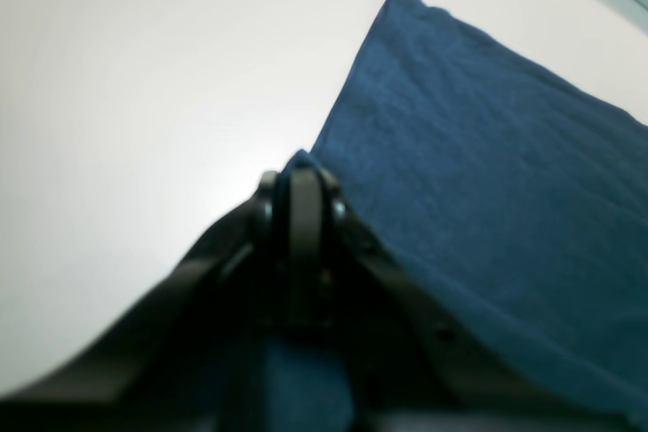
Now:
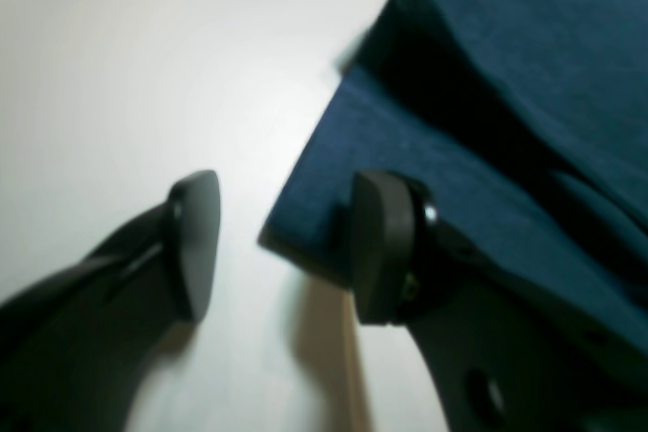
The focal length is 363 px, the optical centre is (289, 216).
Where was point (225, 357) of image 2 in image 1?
out of view
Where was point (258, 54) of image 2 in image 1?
[182, 228]
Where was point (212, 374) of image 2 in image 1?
out of view
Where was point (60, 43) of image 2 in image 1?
[4, 230]
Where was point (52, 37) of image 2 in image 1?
out of view
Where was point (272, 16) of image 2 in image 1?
[197, 193]
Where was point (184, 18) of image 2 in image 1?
[119, 200]
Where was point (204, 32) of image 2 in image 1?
[135, 211]
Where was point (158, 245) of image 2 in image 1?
on the gripper
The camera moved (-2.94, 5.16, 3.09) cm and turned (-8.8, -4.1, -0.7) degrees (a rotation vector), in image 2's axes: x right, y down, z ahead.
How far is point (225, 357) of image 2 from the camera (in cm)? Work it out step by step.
In image 1: out of view, so can't triangulate
Depth ~ 13.1 cm
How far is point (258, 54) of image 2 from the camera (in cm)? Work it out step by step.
In image 1: (182, 228)
Lens distortion: small
With the camera's turn undone = (182, 228) rotated by (8.8, 4.1, 0.7) degrees = (209, 171)
Parallax in y = 171 - 54 = 117 px
Pixels from centre = 171 - 216 = -45 px
Depth = (focal length * move down - pixels from centre * move ahead) / parallax = (363 * 5.16 - (-45) * 3.09) / 117 = (1873.08 - (-139.05)) / 117 = 2012.13 / 117 = 17.2 cm
